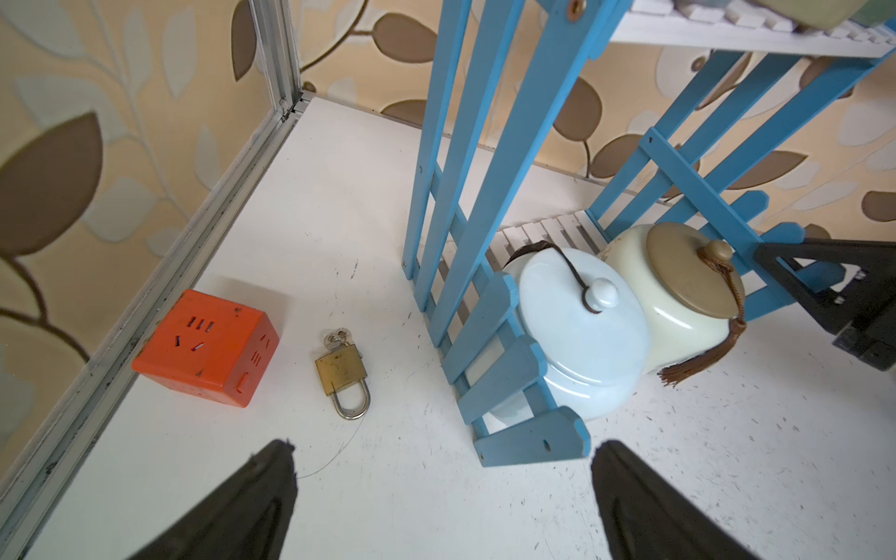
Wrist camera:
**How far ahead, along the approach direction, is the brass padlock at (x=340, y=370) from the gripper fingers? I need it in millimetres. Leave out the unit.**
148

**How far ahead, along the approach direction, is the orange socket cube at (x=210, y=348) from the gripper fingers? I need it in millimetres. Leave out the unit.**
110

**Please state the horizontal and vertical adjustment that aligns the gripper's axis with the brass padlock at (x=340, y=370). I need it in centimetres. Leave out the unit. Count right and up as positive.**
[-9.3, -10.3]

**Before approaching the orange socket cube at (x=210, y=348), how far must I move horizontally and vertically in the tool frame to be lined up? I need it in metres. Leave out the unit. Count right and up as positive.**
[-0.164, -0.050]

